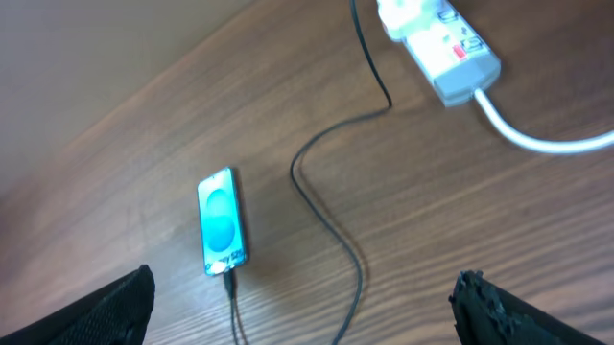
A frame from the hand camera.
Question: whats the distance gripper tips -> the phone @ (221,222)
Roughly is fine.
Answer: approx 14 inches

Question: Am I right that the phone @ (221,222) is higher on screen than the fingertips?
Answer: yes

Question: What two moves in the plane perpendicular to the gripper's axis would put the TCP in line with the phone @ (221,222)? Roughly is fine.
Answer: left by 5 inches, then down by 7 inches

